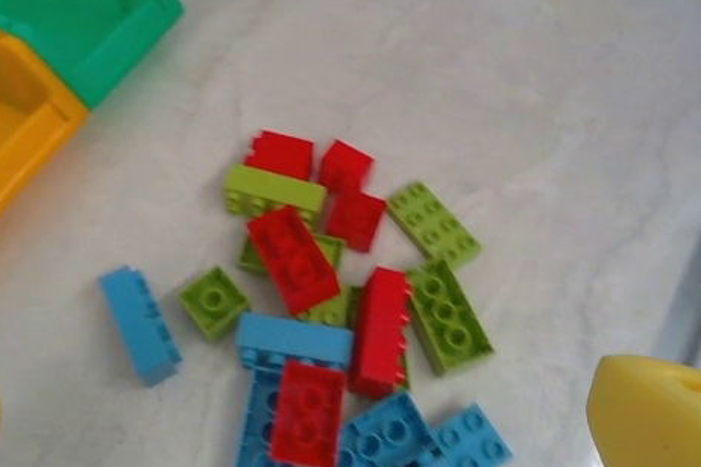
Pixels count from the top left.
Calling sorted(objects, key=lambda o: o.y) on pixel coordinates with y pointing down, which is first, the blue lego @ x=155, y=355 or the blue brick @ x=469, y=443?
the blue lego
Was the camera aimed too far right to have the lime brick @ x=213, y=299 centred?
yes
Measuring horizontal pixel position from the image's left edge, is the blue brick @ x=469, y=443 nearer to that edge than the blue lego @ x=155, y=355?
no
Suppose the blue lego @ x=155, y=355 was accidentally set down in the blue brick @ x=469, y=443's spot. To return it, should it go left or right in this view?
left
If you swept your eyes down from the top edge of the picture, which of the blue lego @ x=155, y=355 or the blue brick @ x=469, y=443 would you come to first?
the blue lego
